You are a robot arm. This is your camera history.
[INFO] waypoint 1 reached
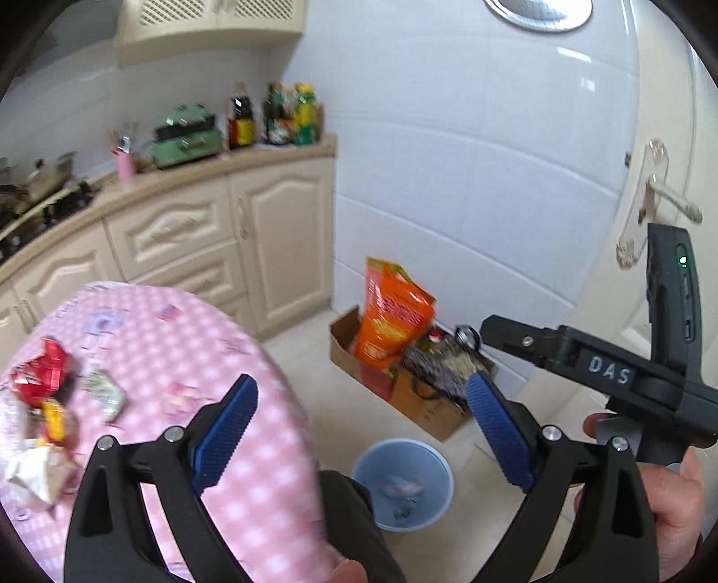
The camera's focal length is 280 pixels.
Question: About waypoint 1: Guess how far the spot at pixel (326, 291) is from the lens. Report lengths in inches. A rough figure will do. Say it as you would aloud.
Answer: fifty-two inches

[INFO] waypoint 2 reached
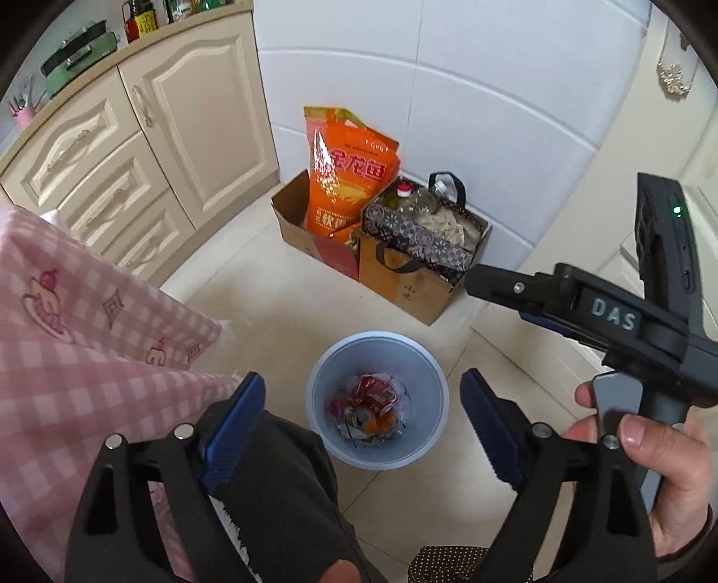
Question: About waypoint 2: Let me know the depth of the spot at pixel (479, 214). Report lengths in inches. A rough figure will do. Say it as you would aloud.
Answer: twenty-four inches

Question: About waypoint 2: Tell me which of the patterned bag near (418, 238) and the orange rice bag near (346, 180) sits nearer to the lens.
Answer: the patterned bag

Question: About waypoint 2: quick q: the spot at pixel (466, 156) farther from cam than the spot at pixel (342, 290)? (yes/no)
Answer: no

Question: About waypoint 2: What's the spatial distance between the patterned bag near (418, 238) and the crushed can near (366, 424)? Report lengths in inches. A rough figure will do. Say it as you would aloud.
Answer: seventeen inches

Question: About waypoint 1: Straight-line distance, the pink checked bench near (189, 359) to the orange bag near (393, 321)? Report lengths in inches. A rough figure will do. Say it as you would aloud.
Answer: thirty inches

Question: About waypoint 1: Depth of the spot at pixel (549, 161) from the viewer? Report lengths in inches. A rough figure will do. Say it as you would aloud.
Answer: eighteen inches

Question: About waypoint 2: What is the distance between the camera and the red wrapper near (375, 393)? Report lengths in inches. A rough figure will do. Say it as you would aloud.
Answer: twenty-five inches

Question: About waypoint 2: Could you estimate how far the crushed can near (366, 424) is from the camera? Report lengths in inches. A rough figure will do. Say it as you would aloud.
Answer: twenty-four inches

